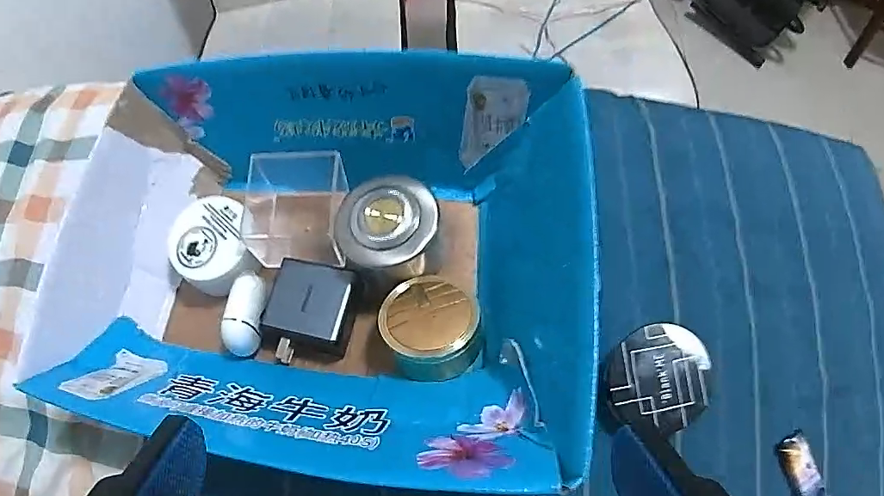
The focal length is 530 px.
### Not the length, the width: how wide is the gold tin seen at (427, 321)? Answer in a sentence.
A grasp on the gold tin seen at (427, 321) requires a jaw opening of about 6.2 centimeters.

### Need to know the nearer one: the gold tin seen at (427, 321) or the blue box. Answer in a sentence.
Measured from the camera, the closer of the gold tin seen at (427, 321) and the blue box is the blue box.

